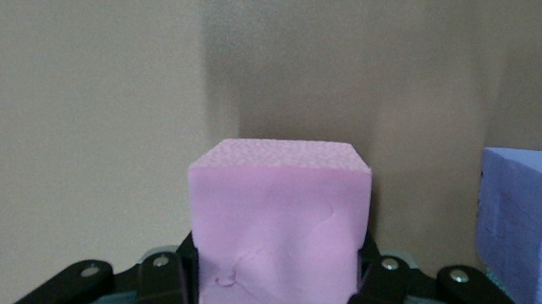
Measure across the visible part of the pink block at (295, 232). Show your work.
True span ≈ 5.6 cm
Endpoints: (193, 232), (364, 232)
Apparent span = 364 − 193 = 171 px
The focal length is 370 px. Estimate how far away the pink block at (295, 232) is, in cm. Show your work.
Distance from the camera = focal length × true span / apparent span = 370 × 5.6 / 171 = 12.1 cm
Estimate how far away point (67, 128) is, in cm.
19.3
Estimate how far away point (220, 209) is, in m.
0.118
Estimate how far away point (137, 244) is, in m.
0.199
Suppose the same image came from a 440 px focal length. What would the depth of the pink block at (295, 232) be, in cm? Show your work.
Distance from the camera = focal length × true span / apparent span = 440 × 5.6 / 171 = 14.4 cm
